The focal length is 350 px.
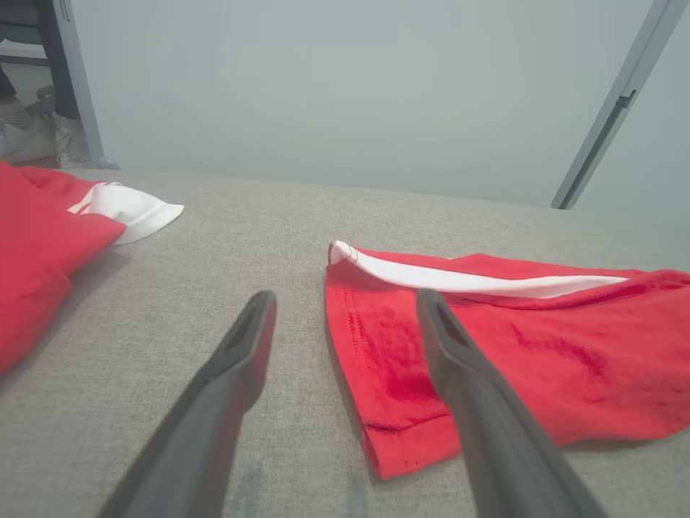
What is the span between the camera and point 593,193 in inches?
30.33

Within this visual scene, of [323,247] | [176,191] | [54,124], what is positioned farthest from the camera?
[54,124]

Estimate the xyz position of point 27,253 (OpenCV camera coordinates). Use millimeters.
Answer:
(-170, -3, 186)

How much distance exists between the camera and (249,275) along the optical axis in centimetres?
25.5

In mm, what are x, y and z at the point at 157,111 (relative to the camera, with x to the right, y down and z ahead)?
(-330, -258, 625)

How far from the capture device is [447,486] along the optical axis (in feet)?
0.520

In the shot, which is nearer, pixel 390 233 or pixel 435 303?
pixel 435 303

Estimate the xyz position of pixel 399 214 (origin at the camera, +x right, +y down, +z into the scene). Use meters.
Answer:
(0.057, -0.046, 0.366)

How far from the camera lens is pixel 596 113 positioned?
67.0cm

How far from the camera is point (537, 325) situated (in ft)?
0.700

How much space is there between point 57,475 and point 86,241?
0.427 ft

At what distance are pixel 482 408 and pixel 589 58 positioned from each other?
0.785m

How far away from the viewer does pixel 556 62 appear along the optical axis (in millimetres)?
613

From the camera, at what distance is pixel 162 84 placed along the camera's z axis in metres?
0.599

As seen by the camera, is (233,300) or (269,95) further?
(269,95)

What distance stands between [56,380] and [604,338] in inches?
12.27

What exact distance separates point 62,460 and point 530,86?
781mm

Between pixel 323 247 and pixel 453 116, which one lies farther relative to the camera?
pixel 453 116

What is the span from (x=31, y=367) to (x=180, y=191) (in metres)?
0.209

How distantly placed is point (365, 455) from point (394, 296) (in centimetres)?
9.9

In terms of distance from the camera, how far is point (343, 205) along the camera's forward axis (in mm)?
370

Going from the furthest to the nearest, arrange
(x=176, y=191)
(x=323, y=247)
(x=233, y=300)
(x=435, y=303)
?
(x=176, y=191), (x=323, y=247), (x=233, y=300), (x=435, y=303)

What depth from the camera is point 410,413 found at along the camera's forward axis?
174mm
